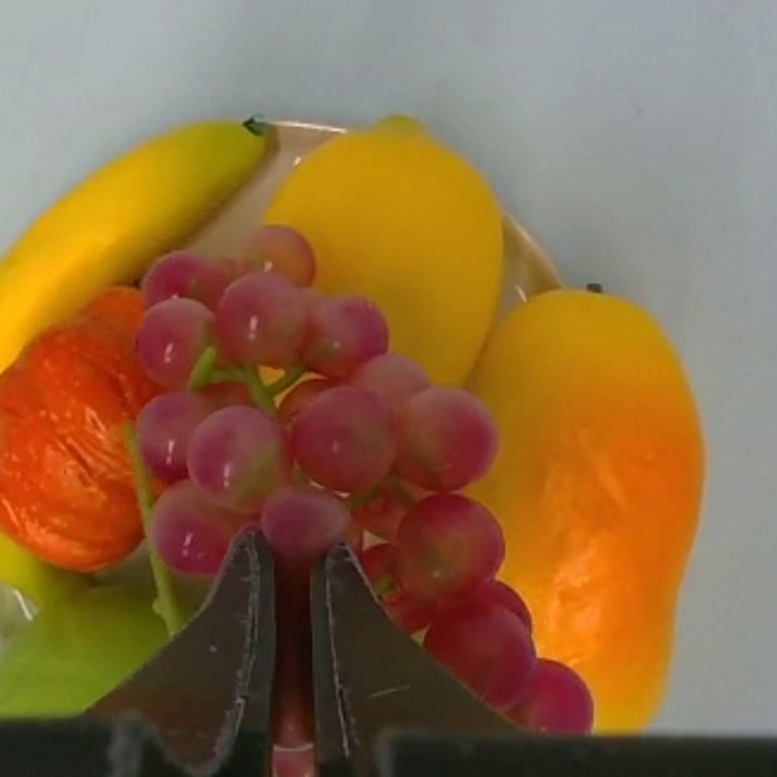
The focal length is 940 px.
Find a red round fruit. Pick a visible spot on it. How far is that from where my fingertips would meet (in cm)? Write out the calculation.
Where the fingertips would meet: pixel (298, 553), depth ≈ 14.9 cm
Red round fruit: pixel (58, 442), depth ≈ 22.6 cm
Forward = object depth − fingertip depth = 22.6 − 14.9 = 7.7 cm
Right of the fingertips ≈ -5.9 cm
Down from the fingertips ≈ -1.8 cm
Distance = √(forward² + right² + down²) = √(7.7² + (-5.9)² + (-1.8)²) = 9.9 cm
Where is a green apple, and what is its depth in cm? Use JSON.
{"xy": [70, 656], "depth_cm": 24.3}
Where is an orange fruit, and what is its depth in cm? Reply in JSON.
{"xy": [594, 489], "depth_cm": 22.4}
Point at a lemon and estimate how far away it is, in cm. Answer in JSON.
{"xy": [403, 230], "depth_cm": 22.4}
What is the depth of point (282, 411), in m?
0.173
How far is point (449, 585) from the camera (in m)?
0.159
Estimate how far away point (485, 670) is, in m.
0.152
